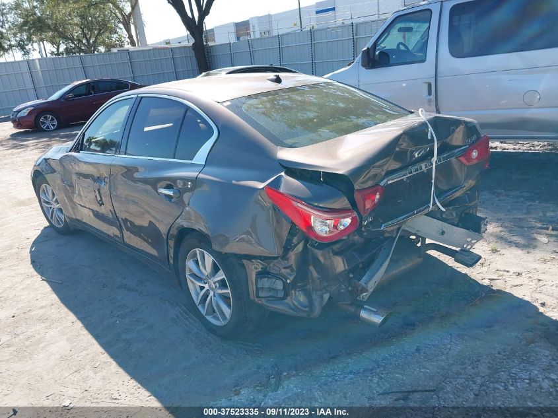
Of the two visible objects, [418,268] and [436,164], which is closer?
[436,164]

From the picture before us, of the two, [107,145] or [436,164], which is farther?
[107,145]

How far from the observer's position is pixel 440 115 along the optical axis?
3314 millimetres

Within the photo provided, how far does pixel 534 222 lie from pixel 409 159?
2.48 meters

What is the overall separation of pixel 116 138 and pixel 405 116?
2.57 meters

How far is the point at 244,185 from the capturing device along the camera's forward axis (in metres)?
2.89

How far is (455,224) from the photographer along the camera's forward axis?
350 centimetres

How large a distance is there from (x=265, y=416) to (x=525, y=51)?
505cm

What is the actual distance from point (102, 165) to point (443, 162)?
2978mm

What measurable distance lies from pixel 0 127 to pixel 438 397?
67.4ft

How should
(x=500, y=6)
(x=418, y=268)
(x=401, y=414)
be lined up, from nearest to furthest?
(x=401, y=414) → (x=418, y=268) → (x=500, y=6)

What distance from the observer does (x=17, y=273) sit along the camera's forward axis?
16.0ft

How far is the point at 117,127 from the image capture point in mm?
4355

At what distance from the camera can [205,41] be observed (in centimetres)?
2855

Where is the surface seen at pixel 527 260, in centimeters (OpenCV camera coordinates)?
(211, 44, 397)

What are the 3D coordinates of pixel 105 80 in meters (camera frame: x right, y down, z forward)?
(-6.26, -4.62, 16.84)

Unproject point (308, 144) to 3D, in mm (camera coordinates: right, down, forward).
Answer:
(190, -420, 3064)

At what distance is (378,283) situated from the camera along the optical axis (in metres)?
2.92

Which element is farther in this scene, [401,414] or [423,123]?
[423,123]

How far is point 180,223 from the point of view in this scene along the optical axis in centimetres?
332

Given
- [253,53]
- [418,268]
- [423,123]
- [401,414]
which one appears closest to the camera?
[401,414]

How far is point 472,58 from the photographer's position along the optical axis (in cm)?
584

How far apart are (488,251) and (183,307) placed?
8.98 feet
